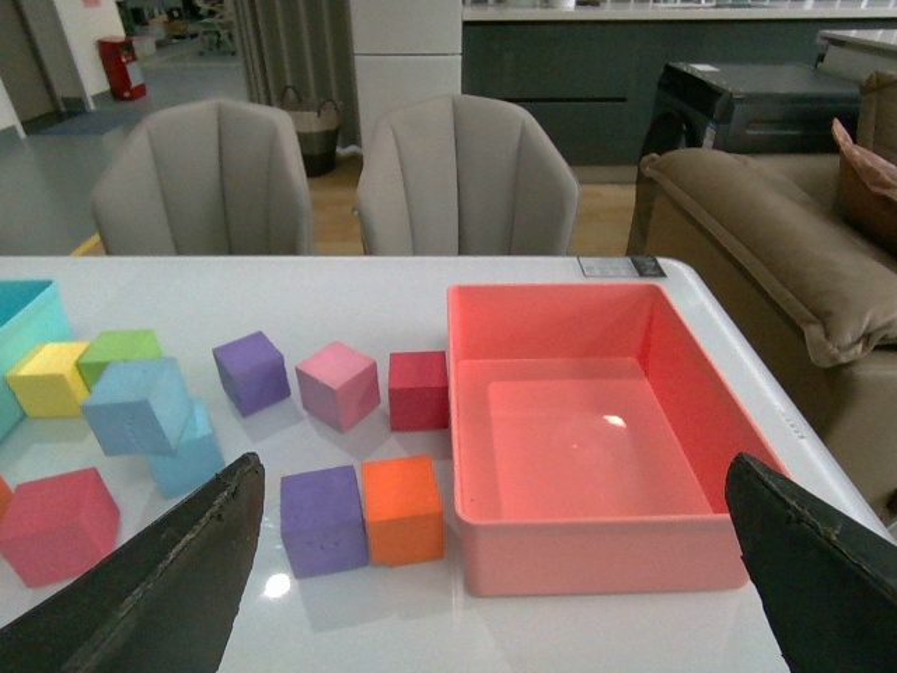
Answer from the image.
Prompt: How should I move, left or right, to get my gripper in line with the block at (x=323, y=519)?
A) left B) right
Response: A

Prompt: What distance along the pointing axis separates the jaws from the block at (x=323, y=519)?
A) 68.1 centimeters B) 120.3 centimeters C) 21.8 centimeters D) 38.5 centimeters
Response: C

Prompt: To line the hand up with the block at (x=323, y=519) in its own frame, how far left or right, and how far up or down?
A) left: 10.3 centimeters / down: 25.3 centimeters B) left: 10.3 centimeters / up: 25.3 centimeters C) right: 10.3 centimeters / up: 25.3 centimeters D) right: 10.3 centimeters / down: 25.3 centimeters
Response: A

